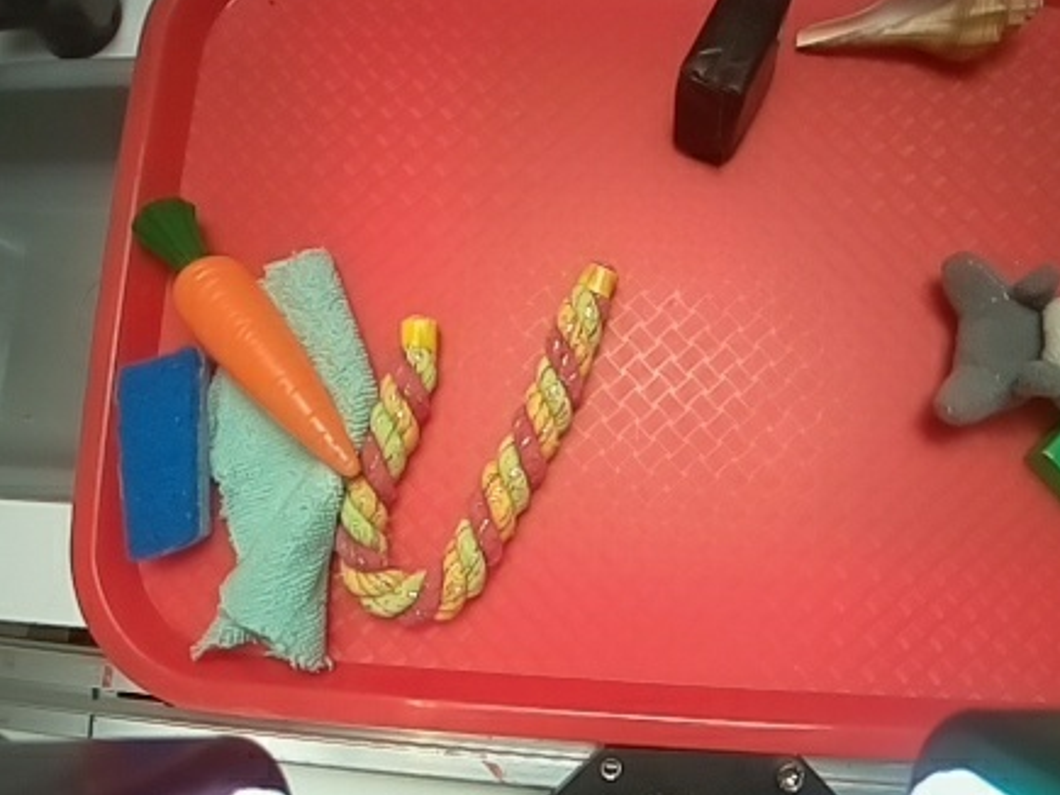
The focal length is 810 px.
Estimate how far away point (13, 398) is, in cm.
32.2
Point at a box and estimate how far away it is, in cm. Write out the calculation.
Position in the image: (729, 64)
Endpoints: (692, 47), (768, 81)
Span in the image = √((768 - 692)² + (81 - 47)²) = 83 px
True span ≈ 2.9 cm
Depth = focal length · true span / span in the image = 810 · 2.9 / 83 = 28.3 cm
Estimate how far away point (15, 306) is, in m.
0.33
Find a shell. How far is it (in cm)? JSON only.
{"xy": [924, 15], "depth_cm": 28.3}
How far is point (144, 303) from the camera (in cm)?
29.7
